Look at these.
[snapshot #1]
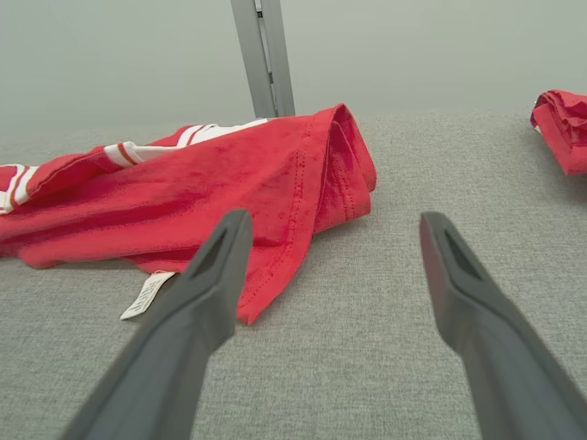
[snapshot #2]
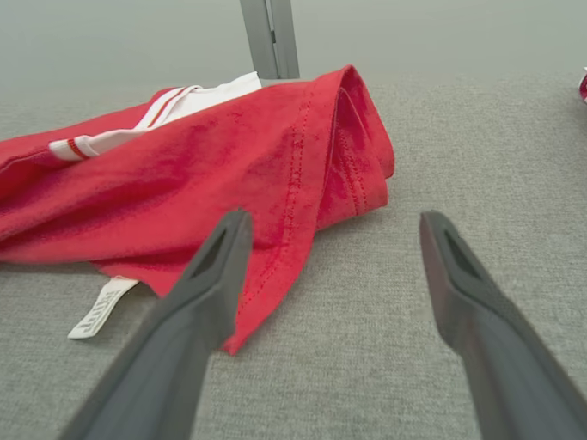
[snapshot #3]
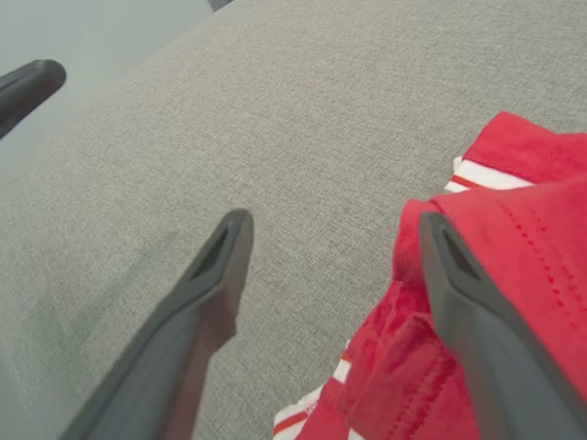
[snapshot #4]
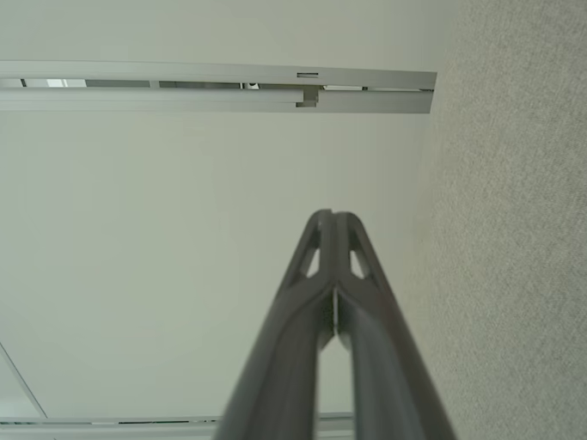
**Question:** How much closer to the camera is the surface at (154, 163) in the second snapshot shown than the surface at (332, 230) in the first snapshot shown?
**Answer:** 2.7 in

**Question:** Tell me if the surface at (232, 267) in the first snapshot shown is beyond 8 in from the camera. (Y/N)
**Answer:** N

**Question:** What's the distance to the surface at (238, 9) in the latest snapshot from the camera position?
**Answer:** Approximately 22.9 in

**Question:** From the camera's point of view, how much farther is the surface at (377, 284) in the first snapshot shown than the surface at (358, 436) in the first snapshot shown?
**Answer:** Approximately 2.2 in

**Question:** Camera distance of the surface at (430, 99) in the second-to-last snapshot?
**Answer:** Approximately 9.8 in

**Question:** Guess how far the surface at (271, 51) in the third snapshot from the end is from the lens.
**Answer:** Approximately 26.7 in

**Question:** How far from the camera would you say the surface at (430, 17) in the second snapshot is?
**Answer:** Approximately 23.6 in

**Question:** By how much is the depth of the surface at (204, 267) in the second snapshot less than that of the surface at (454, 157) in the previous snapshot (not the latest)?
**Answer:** 4.9 in

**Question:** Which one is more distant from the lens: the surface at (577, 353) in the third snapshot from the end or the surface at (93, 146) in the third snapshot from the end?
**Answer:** The surface at (93, 146) in the third snapshot from the end

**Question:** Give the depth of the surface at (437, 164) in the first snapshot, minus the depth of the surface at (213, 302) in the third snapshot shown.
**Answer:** 9.6 in

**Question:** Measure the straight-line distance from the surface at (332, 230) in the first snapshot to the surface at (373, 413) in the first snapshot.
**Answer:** Approximately 4.6 in

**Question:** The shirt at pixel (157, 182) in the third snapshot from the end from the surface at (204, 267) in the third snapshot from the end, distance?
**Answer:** Approximately 5.1 in

